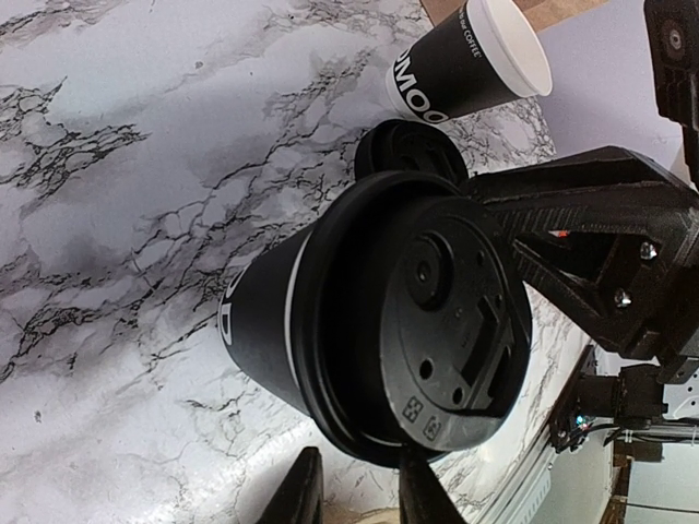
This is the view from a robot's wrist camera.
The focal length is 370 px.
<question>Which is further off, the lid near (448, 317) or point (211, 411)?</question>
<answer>Point (211, 411) is further away.</answer>
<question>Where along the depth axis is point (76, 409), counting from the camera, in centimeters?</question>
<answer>It's 12.5 centimeters away.</answer>
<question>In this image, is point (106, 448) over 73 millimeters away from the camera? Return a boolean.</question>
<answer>true</answer>
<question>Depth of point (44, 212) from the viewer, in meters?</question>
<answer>0.124 meters, roughly.</answer>
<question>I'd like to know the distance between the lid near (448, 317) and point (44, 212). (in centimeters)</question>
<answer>17.2 centimeters or so.</answer>
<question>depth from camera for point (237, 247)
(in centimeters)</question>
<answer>Maybe 18.5 centimeters.</answer>
